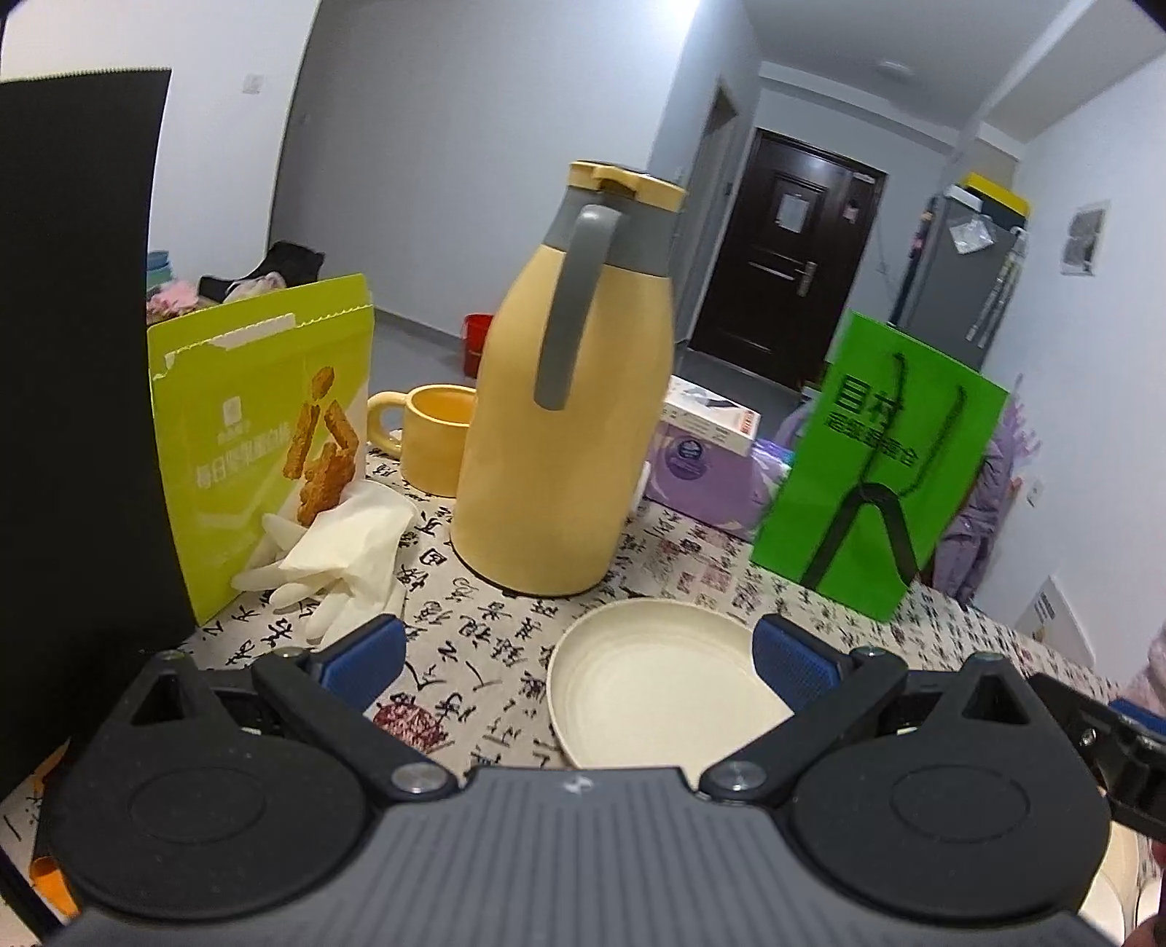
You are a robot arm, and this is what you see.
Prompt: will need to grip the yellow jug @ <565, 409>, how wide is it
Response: About 13.3 centimetres.

